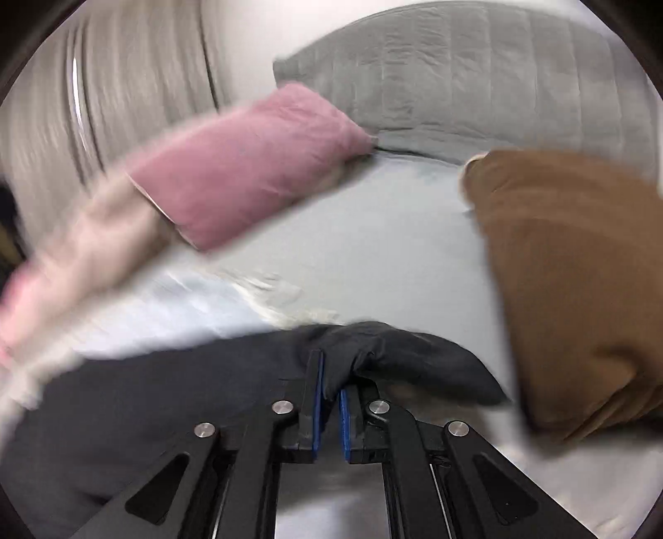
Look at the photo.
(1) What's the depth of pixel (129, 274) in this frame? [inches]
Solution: 17.7 in
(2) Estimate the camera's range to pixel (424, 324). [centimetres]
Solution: 24.7 cm
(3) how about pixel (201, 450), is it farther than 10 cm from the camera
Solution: No
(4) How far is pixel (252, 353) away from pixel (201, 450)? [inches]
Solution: 7.0 in
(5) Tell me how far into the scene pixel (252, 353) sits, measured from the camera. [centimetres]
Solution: 22.6 cm
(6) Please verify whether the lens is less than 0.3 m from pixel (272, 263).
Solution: No
